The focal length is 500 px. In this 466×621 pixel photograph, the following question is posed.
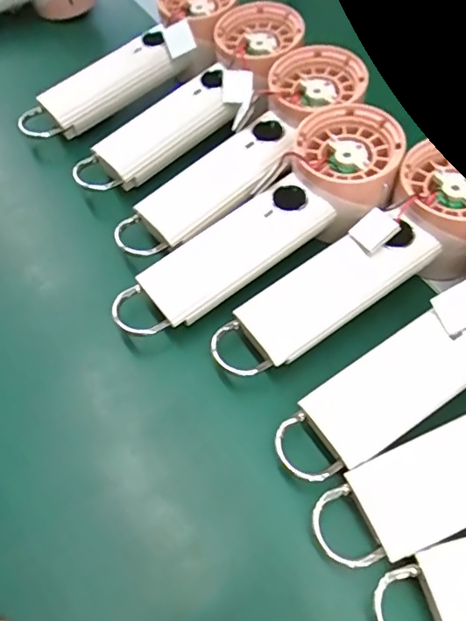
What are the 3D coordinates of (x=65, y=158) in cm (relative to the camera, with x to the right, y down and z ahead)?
(-12.4, -11.3, 36.7)

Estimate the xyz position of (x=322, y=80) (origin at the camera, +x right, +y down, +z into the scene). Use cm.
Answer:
(6.1, -15.6, 33.7)

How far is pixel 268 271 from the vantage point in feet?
0.976

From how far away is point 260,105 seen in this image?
338 millimetres

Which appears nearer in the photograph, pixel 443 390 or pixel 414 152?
pixel 443 390

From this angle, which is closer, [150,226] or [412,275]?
[412,275]

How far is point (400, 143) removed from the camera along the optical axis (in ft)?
0.939

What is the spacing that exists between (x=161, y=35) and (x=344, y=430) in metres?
0.319

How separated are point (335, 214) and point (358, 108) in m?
0.070

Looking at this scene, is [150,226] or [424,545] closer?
[424,545]

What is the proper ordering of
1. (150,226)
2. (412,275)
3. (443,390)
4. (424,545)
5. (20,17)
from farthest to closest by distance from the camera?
(20,17), (150,226), (412,275), (443,390), (424,545)

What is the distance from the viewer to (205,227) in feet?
0.971

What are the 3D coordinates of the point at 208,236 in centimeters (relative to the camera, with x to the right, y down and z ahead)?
(-1.4, -4.4, 29.2)

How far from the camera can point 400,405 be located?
0.792 feet

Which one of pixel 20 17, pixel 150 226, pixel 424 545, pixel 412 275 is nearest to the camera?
pixel 424 545

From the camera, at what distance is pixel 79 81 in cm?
36.9

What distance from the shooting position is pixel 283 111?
328 mm

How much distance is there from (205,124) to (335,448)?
242 mm

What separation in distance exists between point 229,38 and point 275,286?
210 millimetres

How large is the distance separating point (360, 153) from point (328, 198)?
0.118 feet

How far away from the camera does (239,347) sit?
283mm

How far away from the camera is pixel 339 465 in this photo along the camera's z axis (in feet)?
0.761
